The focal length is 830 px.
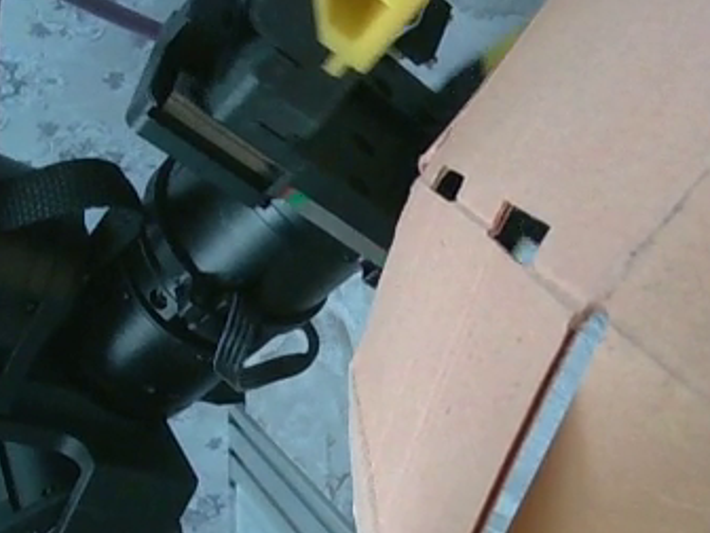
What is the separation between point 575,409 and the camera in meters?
0.082

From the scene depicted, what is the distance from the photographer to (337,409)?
0.494 m

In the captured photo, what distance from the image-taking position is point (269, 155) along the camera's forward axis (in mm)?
185

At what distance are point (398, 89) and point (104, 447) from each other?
0.435 ft

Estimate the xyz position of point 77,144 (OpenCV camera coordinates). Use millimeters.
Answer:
(-189, -82, 582)

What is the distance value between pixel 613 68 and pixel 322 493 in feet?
1.555

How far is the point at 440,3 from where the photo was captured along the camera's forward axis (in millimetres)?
263

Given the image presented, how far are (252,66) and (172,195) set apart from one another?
2.45 inches

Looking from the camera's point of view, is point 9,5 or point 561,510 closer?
point 561,510

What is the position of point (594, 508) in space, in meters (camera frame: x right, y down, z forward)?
(0.024, 0.024, 0.079)

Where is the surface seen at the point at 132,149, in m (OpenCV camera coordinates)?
(-0.157, -0.082, 0.599)

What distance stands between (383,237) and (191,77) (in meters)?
0.056

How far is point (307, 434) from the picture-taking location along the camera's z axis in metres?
0.539

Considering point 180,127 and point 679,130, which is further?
point 180,127

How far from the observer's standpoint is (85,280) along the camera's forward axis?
0.767 feet

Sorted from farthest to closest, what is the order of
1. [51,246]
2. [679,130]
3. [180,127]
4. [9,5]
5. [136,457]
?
[9,5]
[136,457]
[51,246]
[180,127]
[679,130]

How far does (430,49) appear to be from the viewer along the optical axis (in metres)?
0.262

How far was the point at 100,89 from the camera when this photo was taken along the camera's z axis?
583 millimetres

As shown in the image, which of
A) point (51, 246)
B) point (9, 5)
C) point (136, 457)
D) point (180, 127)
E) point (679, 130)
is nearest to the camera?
point (679, 130)

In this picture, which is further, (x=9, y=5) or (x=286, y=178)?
(x=9, y=5)

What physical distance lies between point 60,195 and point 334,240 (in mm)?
74

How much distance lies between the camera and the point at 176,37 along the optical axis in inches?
7.38
